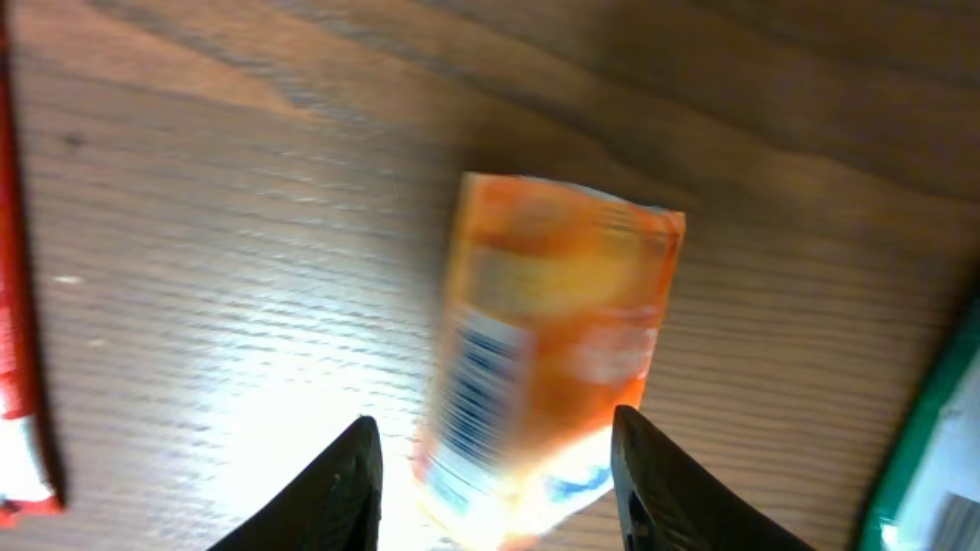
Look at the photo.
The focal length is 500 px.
Operator: Suppose I mirror this picture across its vertical axis. Would the slim red packet at x=28, y=496 then appear on the right or left?
Robot: Right.
Operator: Would pushing the orange-and-white packet at x=562, y=257 toward the slim red packet at x=28, y=496 send it rightward in this image?
Robot: No.
